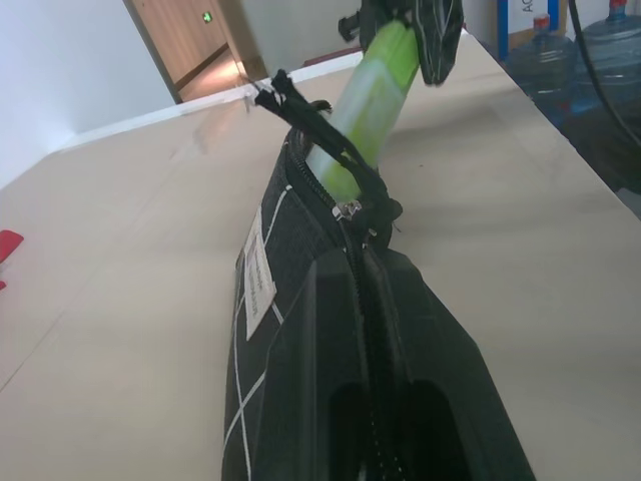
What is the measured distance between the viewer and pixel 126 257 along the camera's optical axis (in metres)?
0.359

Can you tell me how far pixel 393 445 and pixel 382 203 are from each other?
0.070 meters

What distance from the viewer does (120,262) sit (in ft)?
1.169

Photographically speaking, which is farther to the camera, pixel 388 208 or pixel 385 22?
pixel 385 22

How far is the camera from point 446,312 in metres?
0.070

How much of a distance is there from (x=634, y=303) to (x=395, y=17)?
6.87 inches

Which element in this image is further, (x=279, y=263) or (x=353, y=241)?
(x=279, y=263)

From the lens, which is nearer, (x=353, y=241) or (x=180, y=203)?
(x=353, y=241)

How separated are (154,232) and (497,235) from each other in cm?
30.1

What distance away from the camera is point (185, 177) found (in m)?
0.459

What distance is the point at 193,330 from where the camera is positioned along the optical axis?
25.0 cm

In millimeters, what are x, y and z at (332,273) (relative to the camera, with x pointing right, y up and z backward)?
(2, -6, -77)

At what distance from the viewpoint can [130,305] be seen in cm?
29.9

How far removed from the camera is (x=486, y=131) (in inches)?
12.77

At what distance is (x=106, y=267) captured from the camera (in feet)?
1.172

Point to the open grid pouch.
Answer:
(299,330)

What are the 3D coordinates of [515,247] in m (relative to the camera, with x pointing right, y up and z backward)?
(0.109, -0.004, -0.220)

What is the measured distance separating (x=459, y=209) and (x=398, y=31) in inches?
4.70
